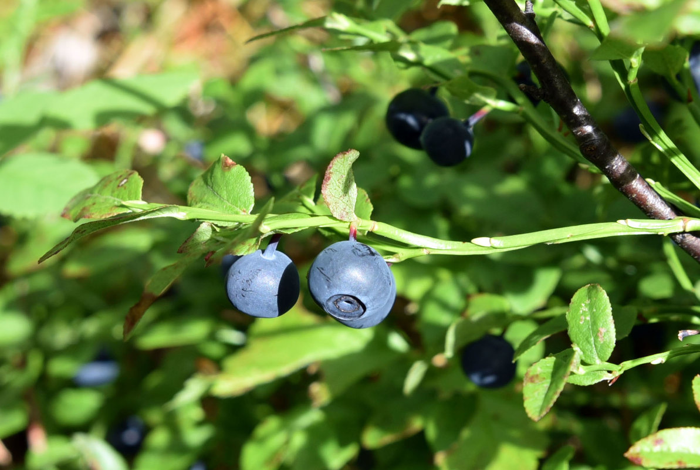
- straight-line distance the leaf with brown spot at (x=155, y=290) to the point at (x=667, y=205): 56 mm
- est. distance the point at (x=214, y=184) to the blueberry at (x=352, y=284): 18 mm
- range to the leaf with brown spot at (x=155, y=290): 92 mm
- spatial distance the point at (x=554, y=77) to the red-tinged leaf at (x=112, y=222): 47 mm
